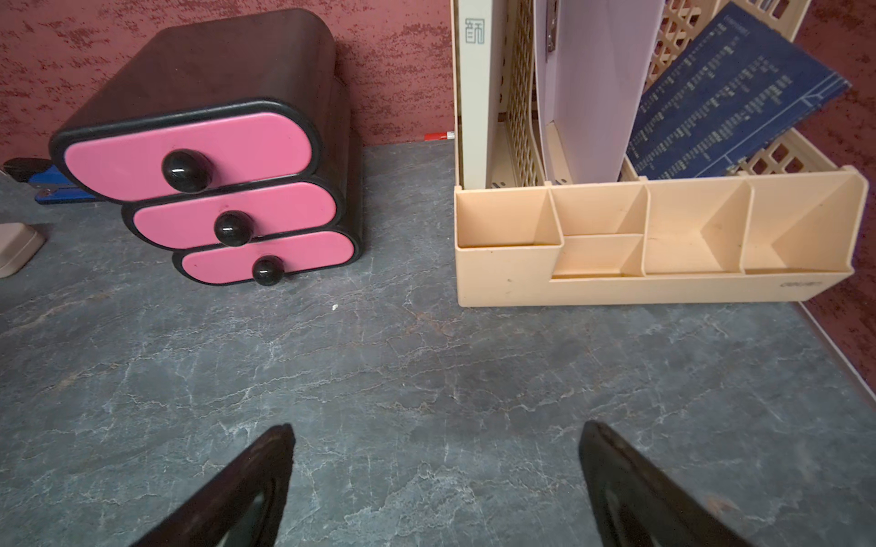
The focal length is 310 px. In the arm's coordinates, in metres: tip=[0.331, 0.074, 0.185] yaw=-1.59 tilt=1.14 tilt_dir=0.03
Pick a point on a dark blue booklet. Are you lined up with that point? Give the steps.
Dark blue booklet: at (730, 94)
Spot straight below the gripper: (457, 494)
Gap right in the picture ~ 0.246 m
Gap up in the picture ~ 0.247 m
Picture right, in the arm's axes = (cos(yaw), sin(yaw)) = (cos(-1.59), sin(-1.59)) = (-0.019, -1.000)
Picture up, in the arm's axes = (-sin(yaw), cos(yaw)) = (1.000, -0.019)
Move = gap right * picture right + gap up * picture up = 0.246 * (-0.019, -1.000) + 0.247 * (1.000, -0.019) = (0.242, -0.251) m
New position = tip + move = (0.331, 0.074) + (0.242, -0.251) = (0.573, -0.177) m
Distance to move = sqrt(0.242**2 + (-0.251)**2) = 0.349 m
Lined up (within 0.02 m)? 0.349 >= 0.02, so no
